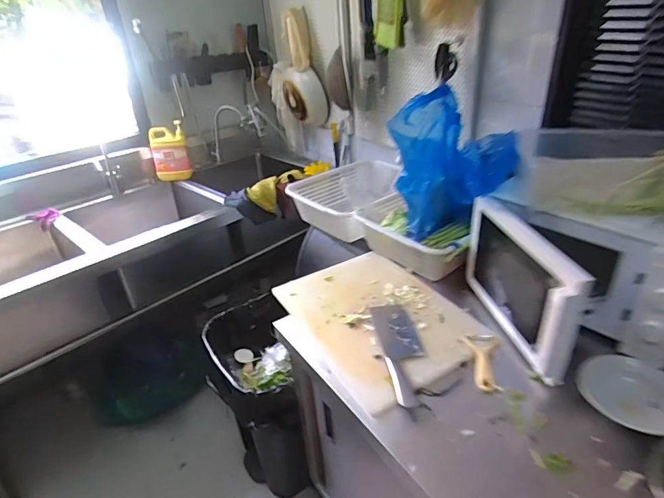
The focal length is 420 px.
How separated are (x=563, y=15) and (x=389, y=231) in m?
0.66

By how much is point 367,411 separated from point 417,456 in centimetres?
12.2

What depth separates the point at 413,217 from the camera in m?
1.11

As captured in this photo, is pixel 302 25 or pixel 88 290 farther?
pixel 302 25

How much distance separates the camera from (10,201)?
1.66 m

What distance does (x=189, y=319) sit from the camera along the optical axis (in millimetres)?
2269

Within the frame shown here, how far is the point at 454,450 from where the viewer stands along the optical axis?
0.69 m

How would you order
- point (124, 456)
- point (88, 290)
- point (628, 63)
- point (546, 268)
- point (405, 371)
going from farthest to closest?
1. point (124, 456)
2. point (88, 290)
3. point (628, 63)
4. point (405, 371)
5. point (546, 268)

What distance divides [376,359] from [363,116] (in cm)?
115.1

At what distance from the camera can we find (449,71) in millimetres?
1180

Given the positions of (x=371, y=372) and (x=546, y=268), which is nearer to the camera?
(x=546, y=268)

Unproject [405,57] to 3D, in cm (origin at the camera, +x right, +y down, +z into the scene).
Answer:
(25.2, -64.6, 139.5)

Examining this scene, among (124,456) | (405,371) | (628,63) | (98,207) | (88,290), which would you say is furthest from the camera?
(98,207)

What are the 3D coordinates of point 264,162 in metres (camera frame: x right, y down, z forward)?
(-0.368, -0.474, 2.319)

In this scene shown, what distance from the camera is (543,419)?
28.90 inches

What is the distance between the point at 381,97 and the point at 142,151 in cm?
114.3

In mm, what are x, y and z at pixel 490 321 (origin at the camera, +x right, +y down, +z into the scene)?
(380, 174, 972)

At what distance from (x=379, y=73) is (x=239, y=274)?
1407mm

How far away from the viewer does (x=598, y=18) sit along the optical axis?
1060 mm

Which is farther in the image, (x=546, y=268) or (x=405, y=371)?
(x=405, y=371)

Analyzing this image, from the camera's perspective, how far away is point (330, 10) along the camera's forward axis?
5.269 feet

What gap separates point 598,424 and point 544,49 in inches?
35.63

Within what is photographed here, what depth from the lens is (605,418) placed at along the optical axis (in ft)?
2.19
